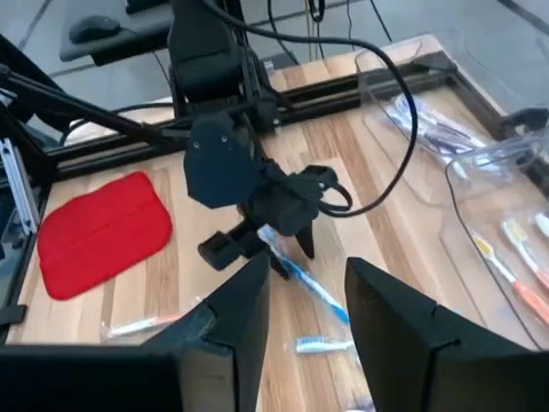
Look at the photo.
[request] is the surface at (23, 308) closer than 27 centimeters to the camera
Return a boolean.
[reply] false
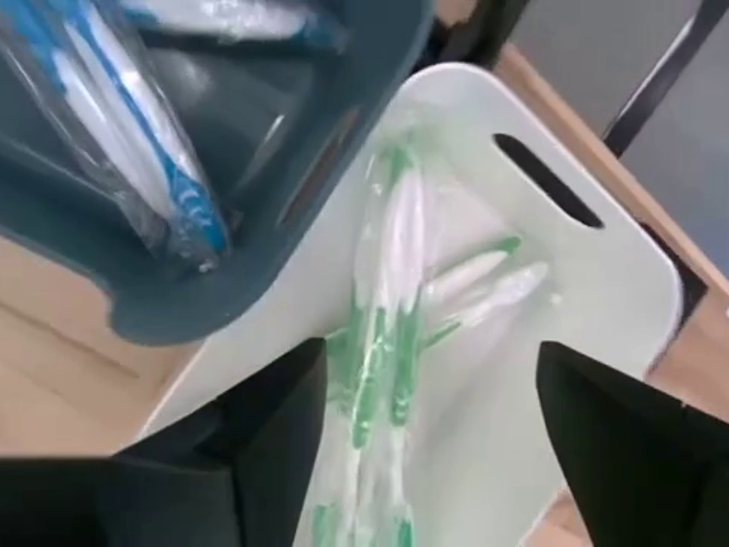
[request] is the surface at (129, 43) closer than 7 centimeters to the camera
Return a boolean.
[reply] false
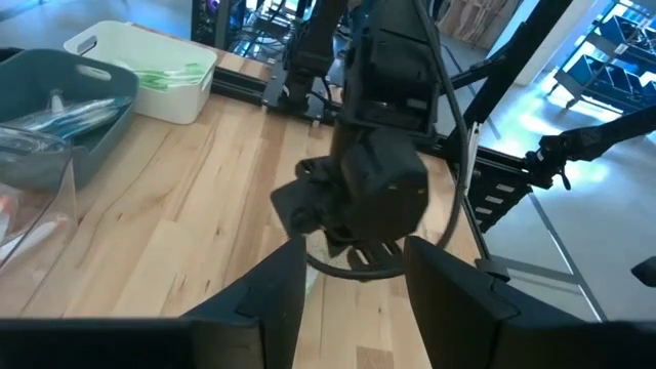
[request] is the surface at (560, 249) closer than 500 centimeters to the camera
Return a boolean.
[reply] true
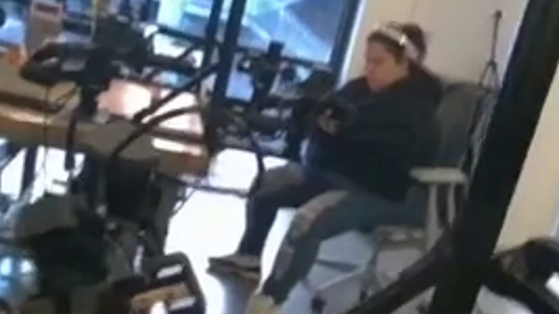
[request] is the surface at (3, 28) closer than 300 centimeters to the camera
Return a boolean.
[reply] false
